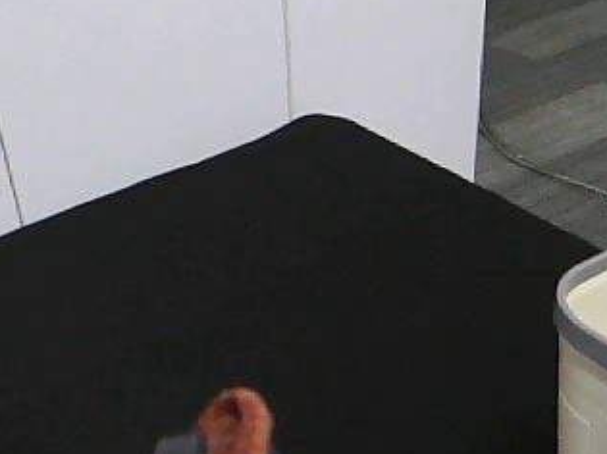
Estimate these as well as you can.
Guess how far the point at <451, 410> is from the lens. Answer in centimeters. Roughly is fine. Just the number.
78

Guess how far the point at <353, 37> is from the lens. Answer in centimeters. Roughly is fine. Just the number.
130

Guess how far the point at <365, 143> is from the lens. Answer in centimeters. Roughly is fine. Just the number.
119

